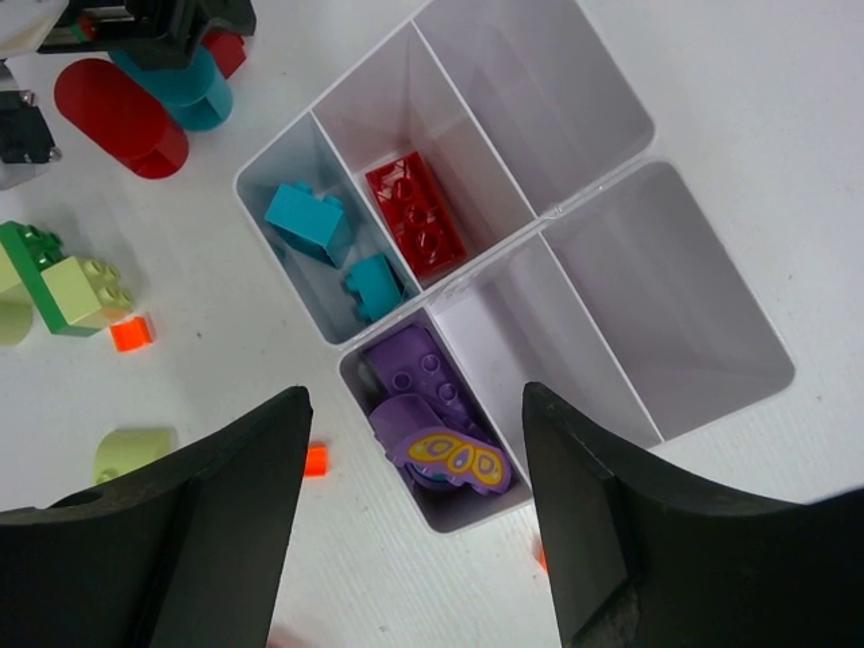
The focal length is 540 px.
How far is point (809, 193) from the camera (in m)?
0.328
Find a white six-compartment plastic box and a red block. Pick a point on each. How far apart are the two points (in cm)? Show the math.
White six-compartment plastic box: pixel (598, 289), depth ≈ 29.2 cm
Red block: pixel (97, 97), depth ≈ 27.4 cm
Gap in the image plane ≈ 28.3 cm
Depth gap = 29.2 - 27.4 = 1.8 cm
Distance = √(gap in the image plane² + depth gap²) = √(28.3² + 1.8²) = 28.4 cm
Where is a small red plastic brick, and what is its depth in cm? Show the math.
Location: (130, 334)
Edge pixels: (115, 341), (148, 329)
Size in the image = √((148 - 115)² + (341 - 329)²) = 35 px
Actual size ≈ 1.9 cm
Distance = focal length · actual size / size in the image = 540 · 1.9 / 35 = 29.3 cm
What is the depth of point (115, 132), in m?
0.275
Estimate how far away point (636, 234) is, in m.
0.225
